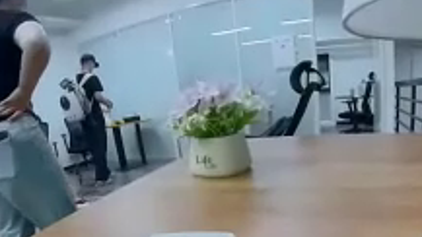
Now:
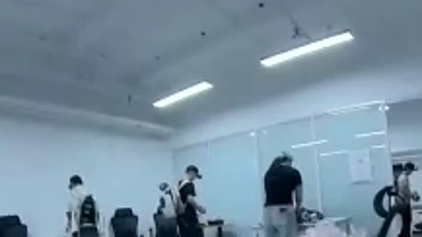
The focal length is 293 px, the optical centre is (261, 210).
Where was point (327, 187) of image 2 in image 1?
[249, 78]
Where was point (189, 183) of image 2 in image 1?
[92, 76]
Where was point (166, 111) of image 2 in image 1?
[66, 1]
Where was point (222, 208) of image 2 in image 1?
[137, 103]
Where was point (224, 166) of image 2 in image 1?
[136, 57]
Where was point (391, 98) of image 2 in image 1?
out of view
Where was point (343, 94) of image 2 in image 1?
out of view
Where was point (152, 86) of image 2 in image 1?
out of view
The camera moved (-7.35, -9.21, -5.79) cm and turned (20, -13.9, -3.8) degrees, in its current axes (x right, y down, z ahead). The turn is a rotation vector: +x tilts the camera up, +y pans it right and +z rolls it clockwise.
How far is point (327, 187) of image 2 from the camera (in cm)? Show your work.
Match in image 1: (249, 78)
Lens distortion: too large to triangulate
Depth ≈ 436.1 cm
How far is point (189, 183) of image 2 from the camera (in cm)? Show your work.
Match in image 1: (92, 76)
Lens distortion: too large to triangulate
Depth ≈ 383.3 cm
